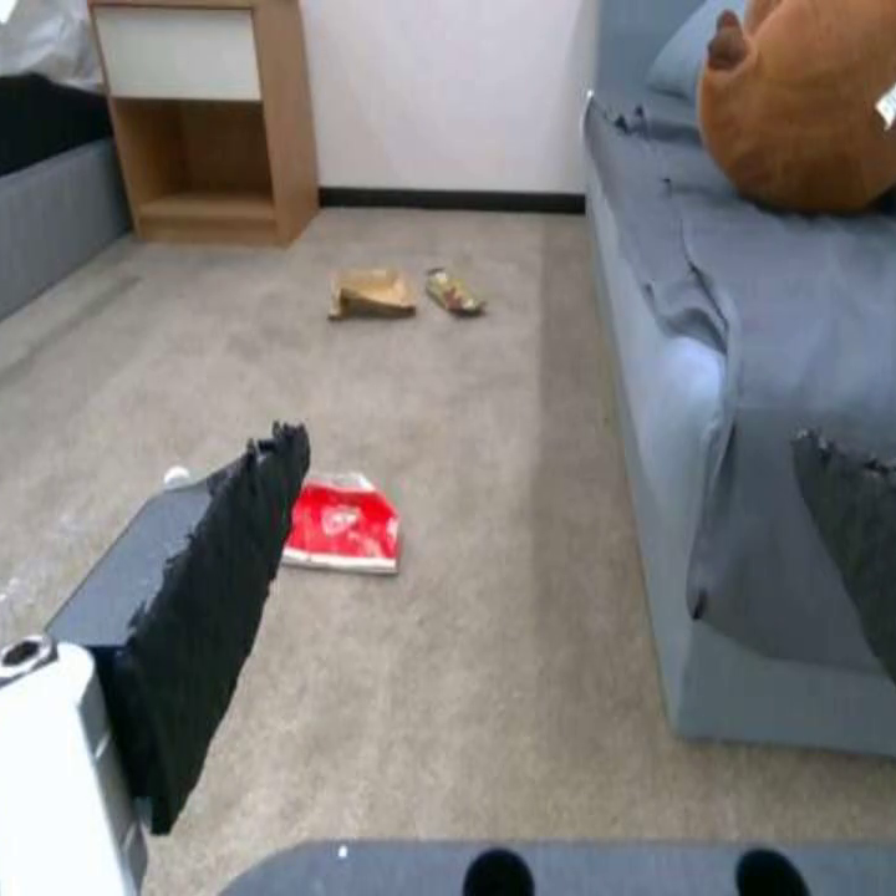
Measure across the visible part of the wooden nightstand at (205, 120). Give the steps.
Real size ≈ 49.2 cm
Edge pixels: (115, 129), (310, 110)
Size in pixels = sqrt((310 - 115)^2 + (129 - 110)^2) = 196 px
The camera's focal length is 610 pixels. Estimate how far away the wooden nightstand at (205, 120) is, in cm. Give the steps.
Distance from the camera = focal length * real size / size in pixels = 610 * 49.2 / 196 = 153.1 cm
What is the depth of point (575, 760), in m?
0.588
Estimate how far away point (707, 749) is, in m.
0.603
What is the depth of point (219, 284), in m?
1.419
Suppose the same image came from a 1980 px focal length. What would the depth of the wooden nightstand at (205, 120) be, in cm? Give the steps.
Distance from the camera = focal length * real size / size in pixels = 1980 * 49.2 / 196 = 497.0 cm
